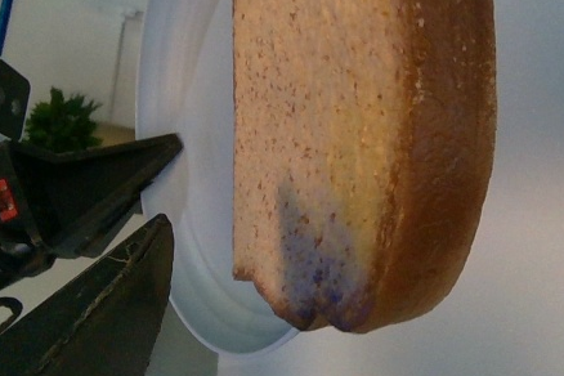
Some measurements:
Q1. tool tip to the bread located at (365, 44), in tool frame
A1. left: 4 millimetres, up: 34 millimetres and forward: 14 millimetres

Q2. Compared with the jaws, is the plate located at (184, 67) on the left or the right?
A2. left

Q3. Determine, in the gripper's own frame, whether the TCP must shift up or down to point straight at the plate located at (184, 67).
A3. down

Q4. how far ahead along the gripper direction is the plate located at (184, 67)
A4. about 197 millimetres

